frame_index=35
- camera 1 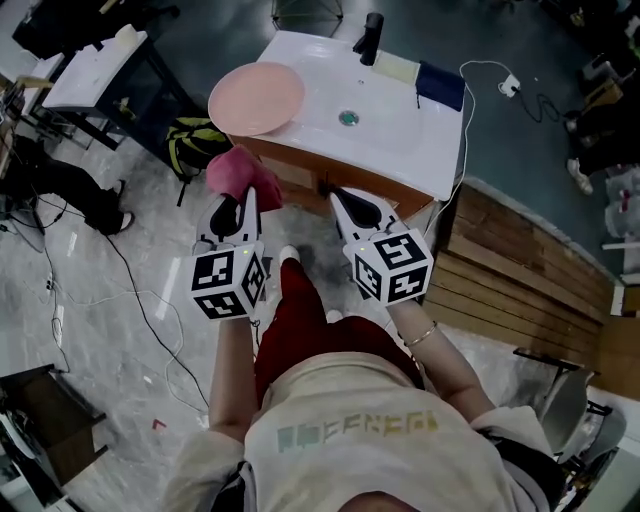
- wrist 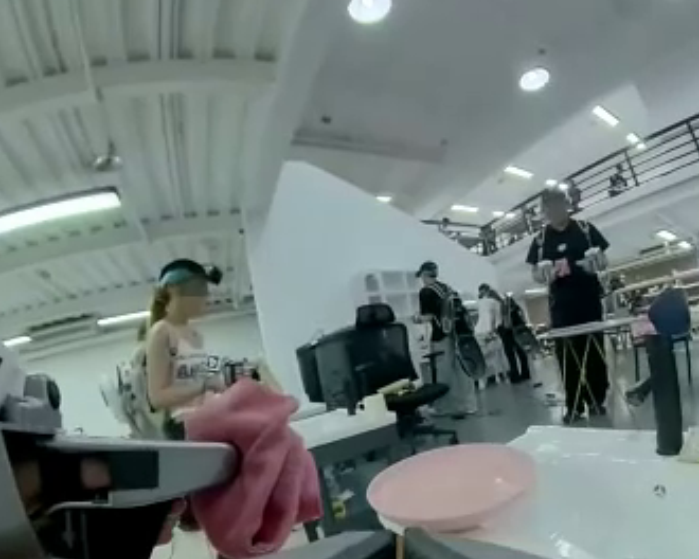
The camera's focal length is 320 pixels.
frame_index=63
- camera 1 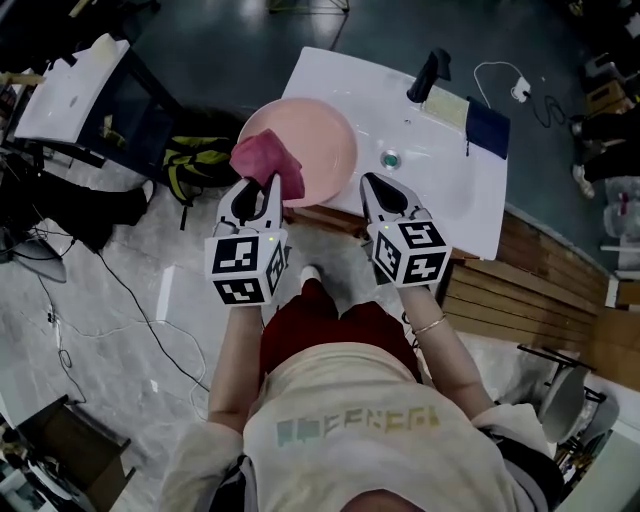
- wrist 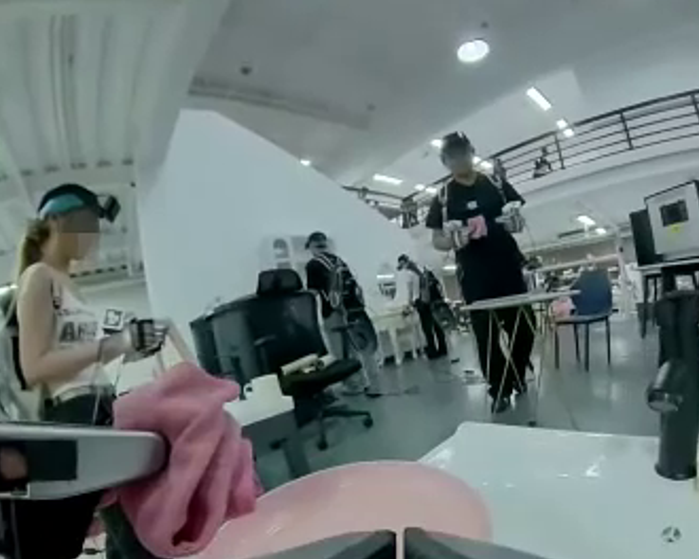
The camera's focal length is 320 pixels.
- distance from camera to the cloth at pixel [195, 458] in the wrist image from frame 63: 0.5 feet.
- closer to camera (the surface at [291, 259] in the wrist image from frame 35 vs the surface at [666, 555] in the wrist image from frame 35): The surface at [666, 555] in the wrist image from frame 35.
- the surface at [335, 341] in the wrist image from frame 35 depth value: 8.1 feet.
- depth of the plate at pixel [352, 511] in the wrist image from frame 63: 0.9 feet.
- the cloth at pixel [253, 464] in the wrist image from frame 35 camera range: 0.6 feet.
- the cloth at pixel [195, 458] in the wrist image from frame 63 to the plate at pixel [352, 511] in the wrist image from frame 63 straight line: 0.7 feet.
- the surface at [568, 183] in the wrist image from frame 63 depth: 15.4 feet.
